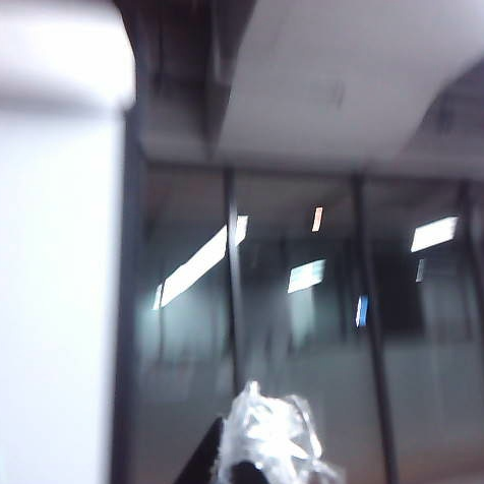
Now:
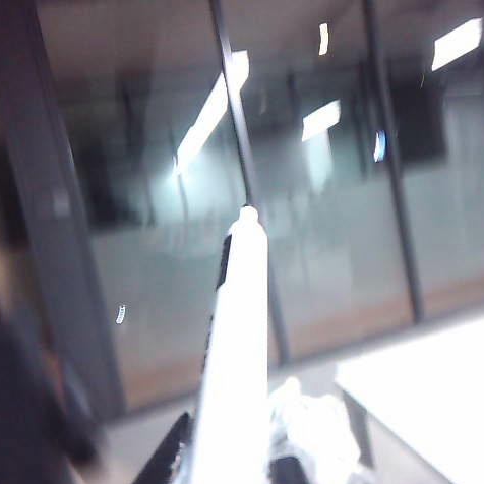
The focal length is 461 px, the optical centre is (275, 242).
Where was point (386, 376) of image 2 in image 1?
out of view
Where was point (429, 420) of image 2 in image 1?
out of view
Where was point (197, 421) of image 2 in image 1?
on the gripper
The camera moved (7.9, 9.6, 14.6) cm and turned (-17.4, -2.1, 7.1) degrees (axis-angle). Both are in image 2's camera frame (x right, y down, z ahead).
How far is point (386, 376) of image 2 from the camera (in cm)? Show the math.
Match in image 1: out of view, so can't triangulate
Depth by eye ≈ 104.8 cm
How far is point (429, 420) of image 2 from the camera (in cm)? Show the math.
Match in image 1: out of view, so can't triangulate
Depth by eye ≈ 82.5 cm
